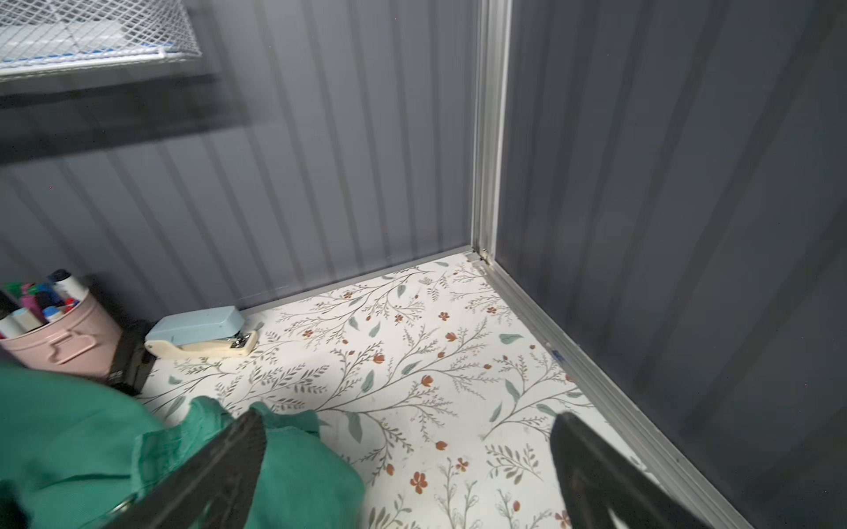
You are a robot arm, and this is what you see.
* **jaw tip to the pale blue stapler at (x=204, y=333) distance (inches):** 17
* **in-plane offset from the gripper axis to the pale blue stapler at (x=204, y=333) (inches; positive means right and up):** -12, -7
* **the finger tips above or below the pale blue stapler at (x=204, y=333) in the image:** below
